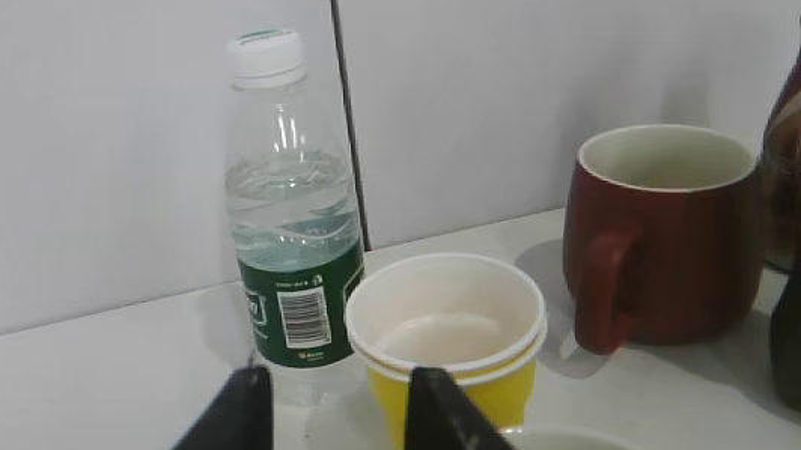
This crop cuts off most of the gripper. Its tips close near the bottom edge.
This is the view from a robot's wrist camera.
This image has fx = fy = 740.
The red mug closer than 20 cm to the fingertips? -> nope
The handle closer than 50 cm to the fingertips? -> yep
